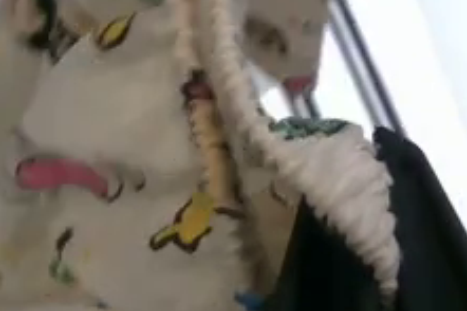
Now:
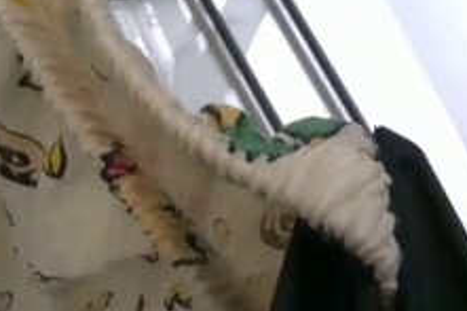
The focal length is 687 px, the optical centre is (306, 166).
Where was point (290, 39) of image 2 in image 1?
[347, 58]
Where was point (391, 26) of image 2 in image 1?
[448, 56]
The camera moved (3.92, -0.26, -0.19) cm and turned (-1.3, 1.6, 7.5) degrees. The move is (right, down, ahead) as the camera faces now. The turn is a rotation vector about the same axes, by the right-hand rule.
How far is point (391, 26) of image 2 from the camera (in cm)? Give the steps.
In image 1: (448, 56)
Lens distortion: small
Corrected for the turn = (448, 56) rotated by (1.3, -1.6, -7.5) degrees = (412, 24)
Disparity in x = 412 - 391 = 21 px
Pixels from centre = 412 - 306 = 106 px
Depth = (focal length × move right - pixels from centre × move ahead) / disparity = (687 × 3.92 - 106 × (-0.19)) / 21 = (2693.04 - (-20.14)) / 21 = 2713.18 / 21 = 129.2 cm
